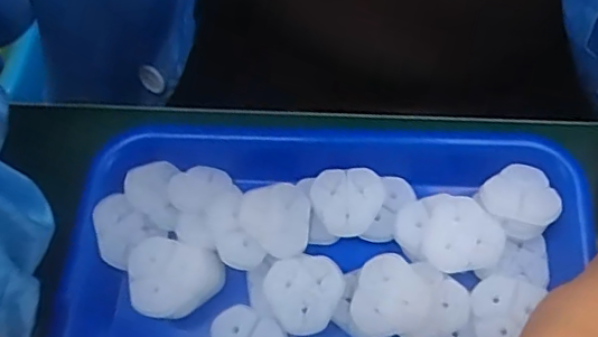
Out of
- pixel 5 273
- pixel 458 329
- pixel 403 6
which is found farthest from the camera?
pixel 403 6

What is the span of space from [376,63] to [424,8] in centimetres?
5.0

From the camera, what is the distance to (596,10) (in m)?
0.282

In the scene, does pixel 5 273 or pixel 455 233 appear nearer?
pixel 5 273

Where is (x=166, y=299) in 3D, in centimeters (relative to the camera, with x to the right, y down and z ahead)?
(-6.1, 6.1, 29.3)

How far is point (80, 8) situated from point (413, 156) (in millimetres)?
195

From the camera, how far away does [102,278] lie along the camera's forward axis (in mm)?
316

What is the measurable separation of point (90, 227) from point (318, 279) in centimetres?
11.6

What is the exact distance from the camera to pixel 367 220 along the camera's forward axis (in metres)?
0.310

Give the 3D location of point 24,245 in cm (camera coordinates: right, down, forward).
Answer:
(-11.9, 3.4, 28.3)

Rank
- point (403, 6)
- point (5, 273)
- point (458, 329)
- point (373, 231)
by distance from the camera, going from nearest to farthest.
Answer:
point (5, 273) → point (458, 329) → point (373, 231) → point (403, 6)

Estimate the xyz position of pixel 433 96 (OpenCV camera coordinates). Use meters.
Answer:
(0.096, -0.050, 0.442)

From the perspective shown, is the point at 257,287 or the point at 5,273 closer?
the point at 5,273

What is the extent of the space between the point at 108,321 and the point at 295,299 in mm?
94

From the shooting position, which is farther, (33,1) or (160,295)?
(33,1)

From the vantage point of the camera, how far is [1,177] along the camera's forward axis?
271 mm

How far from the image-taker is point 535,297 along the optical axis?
277 mm

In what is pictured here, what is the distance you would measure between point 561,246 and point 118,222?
217 millimetres

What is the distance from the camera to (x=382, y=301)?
28.4cm

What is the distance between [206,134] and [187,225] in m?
0.062

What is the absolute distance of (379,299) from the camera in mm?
284

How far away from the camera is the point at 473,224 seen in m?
0.291

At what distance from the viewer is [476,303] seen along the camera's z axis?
0.932ft
